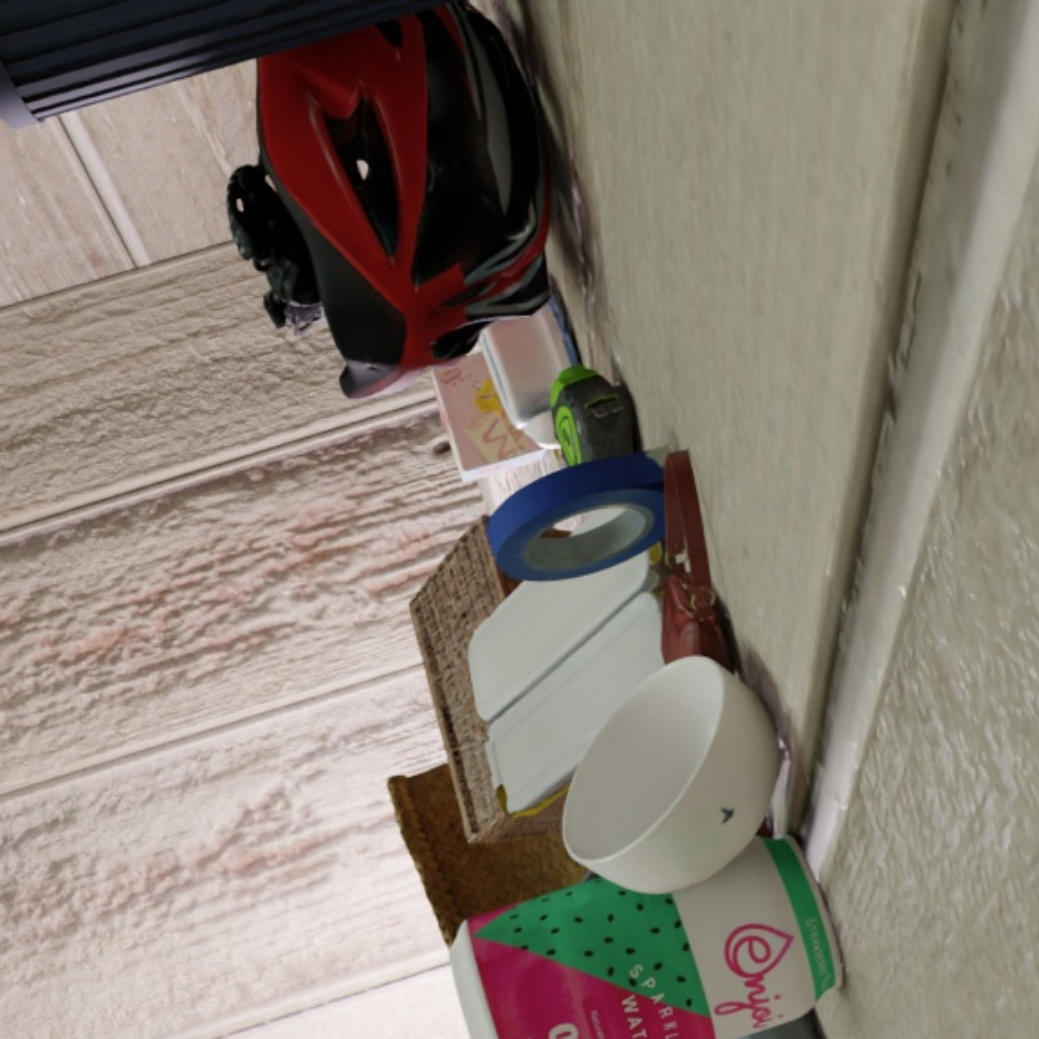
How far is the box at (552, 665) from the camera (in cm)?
93.8
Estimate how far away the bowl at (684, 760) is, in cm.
72.2
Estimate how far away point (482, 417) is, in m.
1.392
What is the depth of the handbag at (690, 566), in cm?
75.1
